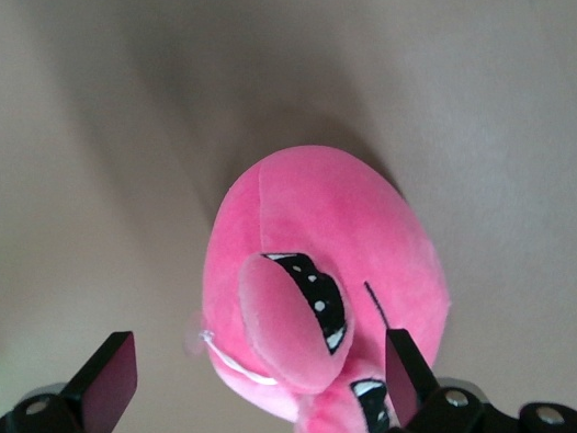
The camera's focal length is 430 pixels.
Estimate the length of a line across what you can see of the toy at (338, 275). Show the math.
Real size ≈ 14.6 cm
Opposite edges: (238, 392), (403, 200)
Size in the image = sqrt((403 - 238)^2 + (392 - 200)^2) = 253 px
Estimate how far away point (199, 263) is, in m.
0.379
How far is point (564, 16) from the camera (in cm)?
27.9
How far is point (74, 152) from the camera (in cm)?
38.6
